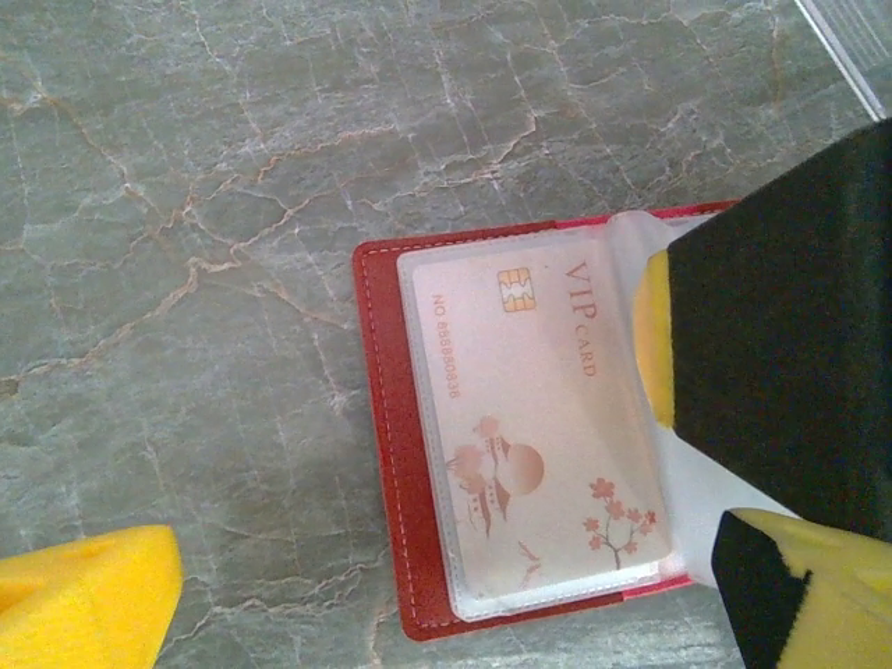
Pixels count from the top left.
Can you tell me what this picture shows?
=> A red card holder with a pale VIP card in a clear sleeve lies on a grey-green veined stone-look surface, with black and yellow gripper parts around it.
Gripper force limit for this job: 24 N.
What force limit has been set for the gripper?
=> 24 N
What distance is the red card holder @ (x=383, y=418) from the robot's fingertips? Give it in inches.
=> approx 2.2 inches
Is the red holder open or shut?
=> The red holder is open.
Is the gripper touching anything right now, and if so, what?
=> Its black and yellow finger is touching the clear plastic sleeves of a red card holder.
